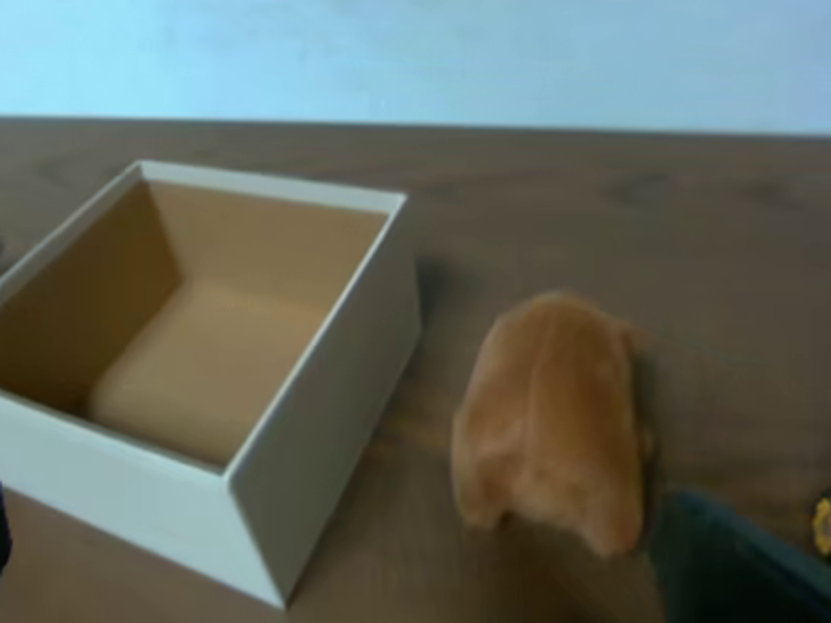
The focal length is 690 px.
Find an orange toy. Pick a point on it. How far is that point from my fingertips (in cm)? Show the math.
Where the fingertips would meet: at (320, 535), depth ≈ 9.5 cm
Orange toy: at (547, 435), depth ≈ 27.4 cm
Ahead = object depth - fingertip depth = 27.4 - 9.5 = 17.9 cm
Right of the fingertips ≈ 9.0 cm
Down from the fingertips ≈ 2.6 cm
Total distance = √(ahead² + right² + down²) = √(17.9² + 9.0² + 2.6²) = 20.2 cm
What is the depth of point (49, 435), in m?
0.292
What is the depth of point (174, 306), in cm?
47.8
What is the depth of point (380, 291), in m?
0.343
